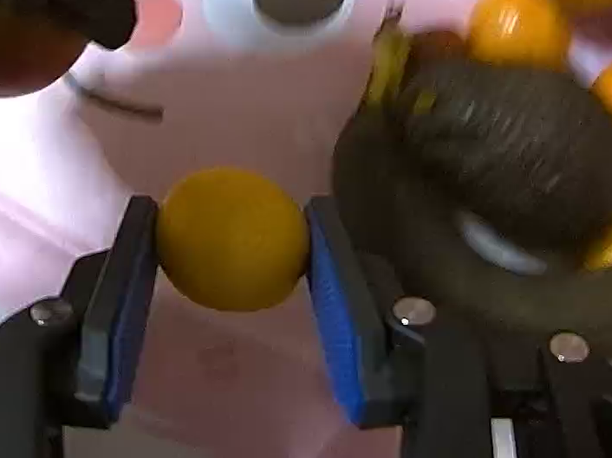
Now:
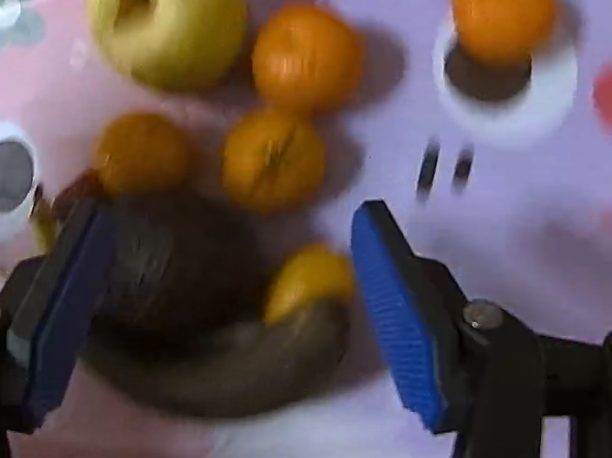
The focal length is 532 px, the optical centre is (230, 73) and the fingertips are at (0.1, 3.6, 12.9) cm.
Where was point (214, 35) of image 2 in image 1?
out of view
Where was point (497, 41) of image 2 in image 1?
out of view
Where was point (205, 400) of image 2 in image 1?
[529, 328]
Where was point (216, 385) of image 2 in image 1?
[549, 308]
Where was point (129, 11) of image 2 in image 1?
out of view
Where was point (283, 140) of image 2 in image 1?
out of view
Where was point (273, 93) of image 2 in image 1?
out of view
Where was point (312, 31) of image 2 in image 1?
out of view
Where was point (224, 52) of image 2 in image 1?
out of view
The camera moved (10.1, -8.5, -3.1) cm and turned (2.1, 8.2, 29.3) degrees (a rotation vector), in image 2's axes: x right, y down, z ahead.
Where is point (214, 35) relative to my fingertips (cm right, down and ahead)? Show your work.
Match in image 1: out of view, so can't triangulate
Depth ≈ 20.6 cm
Right of the camera = (x - centre x) * depth / focal length = (214 - 230) * 20.6 / 532 = -0.6 cm
Down from the camera = (y - centre y) * depth / focal length = (35 - 73) * 20.6 / 532 = -1.5 cm
From the fingertips = (right, down, depth) - fingertips = (-0.6, -1.5, 20.6) - (0.1, 3.6, 12.9) = (-0.7, -5.1, 7.7) cm
Between the fingers? no
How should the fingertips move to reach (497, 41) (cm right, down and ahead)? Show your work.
Match in image 1: out of view, so can't triangulate
Depth ≈ 18.8 cm
Right of the camera ≈ 10.4 cm
Down from the camera ≈ -1.3 cm
From the fingertips = (right, down, depth) - fingertips = (10.4, -1.3, 18.8) - (0.1, 3.6, 12.9) = (10.3, -4.9, 5.9) cm
Between the fingers? no
